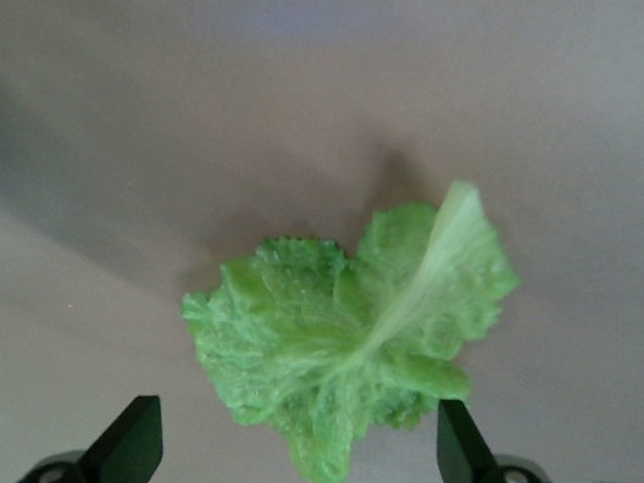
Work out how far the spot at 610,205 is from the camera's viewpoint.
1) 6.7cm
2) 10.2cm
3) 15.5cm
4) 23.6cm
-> 3
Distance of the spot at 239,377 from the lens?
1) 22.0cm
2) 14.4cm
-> 1
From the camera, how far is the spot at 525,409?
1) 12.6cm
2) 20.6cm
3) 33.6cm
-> 2
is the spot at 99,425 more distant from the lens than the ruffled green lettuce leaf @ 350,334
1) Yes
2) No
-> 1
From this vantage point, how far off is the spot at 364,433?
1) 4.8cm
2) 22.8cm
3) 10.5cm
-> 2
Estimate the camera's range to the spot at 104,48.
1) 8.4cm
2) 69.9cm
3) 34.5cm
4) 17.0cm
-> 4
